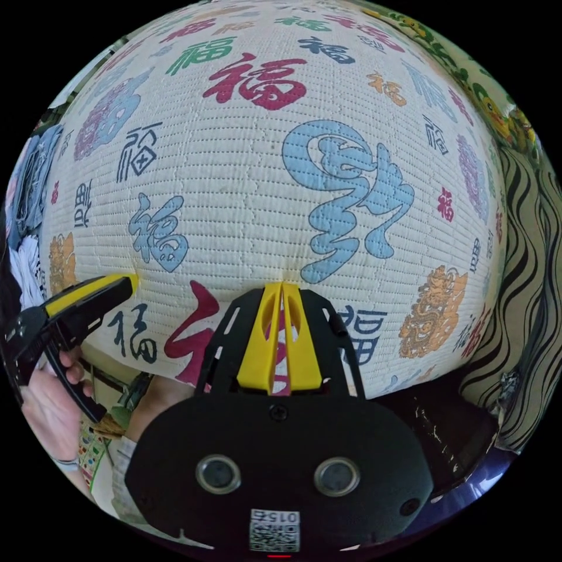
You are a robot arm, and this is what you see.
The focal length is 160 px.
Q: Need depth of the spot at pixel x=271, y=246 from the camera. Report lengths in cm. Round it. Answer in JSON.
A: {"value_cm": 14}
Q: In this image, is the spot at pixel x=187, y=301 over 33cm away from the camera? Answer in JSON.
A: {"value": false}
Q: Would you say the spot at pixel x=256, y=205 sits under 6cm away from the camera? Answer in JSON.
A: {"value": false}
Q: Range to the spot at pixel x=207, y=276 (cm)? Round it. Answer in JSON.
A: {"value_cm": 15}
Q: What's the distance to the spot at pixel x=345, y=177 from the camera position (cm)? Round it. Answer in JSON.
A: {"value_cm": 13}
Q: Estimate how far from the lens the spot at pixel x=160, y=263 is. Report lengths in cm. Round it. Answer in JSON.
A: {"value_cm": 14}
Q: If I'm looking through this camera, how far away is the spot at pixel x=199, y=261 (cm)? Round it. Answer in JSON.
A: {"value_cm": 14}
